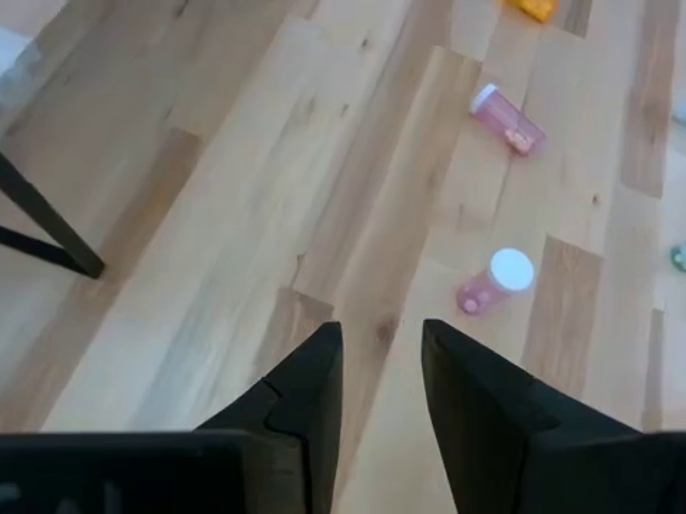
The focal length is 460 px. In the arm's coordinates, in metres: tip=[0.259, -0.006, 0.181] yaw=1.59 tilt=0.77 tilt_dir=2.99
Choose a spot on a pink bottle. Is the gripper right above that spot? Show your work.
Pink bottle: pixel (508, 279)
Going straight down, the gripper lands at: (306, 416)
Offset right in the picture ≈ 0.107 m
Offset up in the picture ≈ 0.071 m
Picture right, in the arm's axes = (cos(yaw), sin(yaw)) = (cos(1.59), sin(1.59)) = (-0.019, 1.000)
Picture up, in the arm's axes = (-sin(yaw), cos(yaw)) = (-1.000, -0.019)
Move = offset right × picture right + offset up × picture up = 0.107 × (-0.019, 1.000) + 0.071 × (-1.000, -0.019) = (-0.073, 0.106) m
Target = tip + move = (0.259, -0.006) + (-0.073, 0.106) = (0.186, 0.100) m
Distance to move = √((-0.073)² + 0.106²) = 0.129 m
Lined up (within 0.02 m)? 0.129 ≥ 0.02, so no
